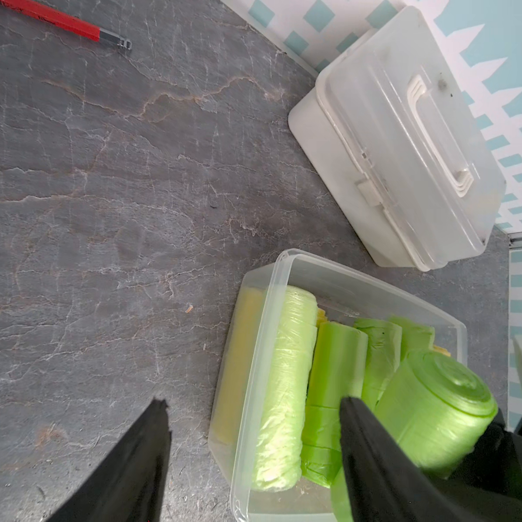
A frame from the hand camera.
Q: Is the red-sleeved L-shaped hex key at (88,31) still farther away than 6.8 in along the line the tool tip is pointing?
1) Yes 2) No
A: 1
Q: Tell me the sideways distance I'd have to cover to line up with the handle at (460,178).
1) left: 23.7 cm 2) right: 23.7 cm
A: 2
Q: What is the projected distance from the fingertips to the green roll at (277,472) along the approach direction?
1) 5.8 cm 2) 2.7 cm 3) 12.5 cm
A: 1
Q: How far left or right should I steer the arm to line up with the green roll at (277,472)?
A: Right: 1.9 cm.
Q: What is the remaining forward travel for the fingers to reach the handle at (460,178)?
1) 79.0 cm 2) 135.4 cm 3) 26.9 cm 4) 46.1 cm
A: 3
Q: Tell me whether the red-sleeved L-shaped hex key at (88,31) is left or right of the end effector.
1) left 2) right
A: 1
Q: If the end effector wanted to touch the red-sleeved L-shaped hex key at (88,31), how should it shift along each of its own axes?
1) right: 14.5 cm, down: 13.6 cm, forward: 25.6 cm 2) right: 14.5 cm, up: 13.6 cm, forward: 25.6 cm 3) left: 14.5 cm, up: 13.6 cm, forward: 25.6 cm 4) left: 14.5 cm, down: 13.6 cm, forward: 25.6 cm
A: 3
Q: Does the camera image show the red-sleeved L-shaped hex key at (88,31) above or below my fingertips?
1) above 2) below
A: 1
